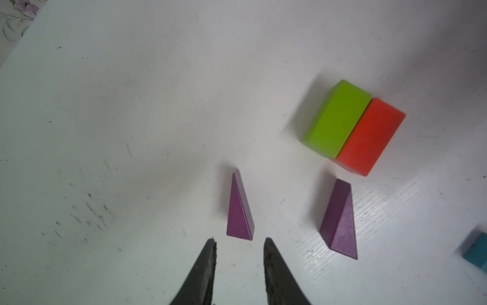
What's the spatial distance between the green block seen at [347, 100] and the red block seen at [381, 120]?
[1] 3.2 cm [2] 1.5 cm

1

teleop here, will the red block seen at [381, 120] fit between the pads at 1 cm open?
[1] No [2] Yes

1

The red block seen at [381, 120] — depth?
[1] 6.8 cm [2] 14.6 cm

2

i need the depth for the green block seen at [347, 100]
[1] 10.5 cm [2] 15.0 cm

2

